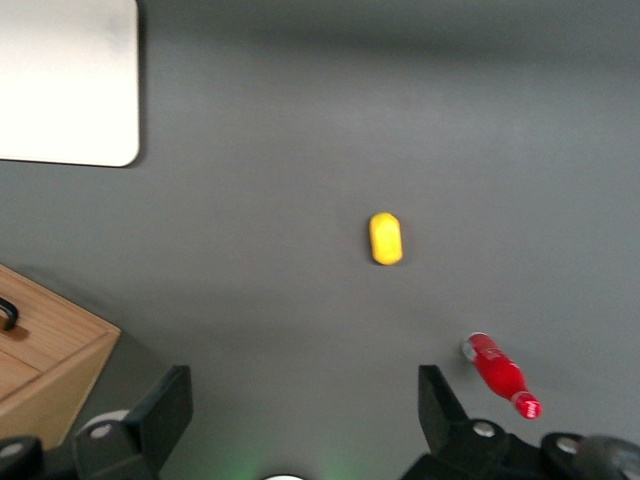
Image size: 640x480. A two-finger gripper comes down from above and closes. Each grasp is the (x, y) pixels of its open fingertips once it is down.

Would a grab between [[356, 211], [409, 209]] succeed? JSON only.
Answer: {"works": false, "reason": "slips"}

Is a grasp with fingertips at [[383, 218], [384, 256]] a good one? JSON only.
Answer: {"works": false, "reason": "too_narrow"}

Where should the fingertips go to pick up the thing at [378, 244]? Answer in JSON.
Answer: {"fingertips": [[364, 240], [403, 235]]}

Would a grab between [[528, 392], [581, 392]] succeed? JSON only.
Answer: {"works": false, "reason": "finger_hits_object"}

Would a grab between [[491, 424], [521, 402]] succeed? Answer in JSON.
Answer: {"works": false, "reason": "finger_hits_object"}

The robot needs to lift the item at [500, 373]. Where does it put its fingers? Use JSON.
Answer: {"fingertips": [[502, 406], [531, 382]]}

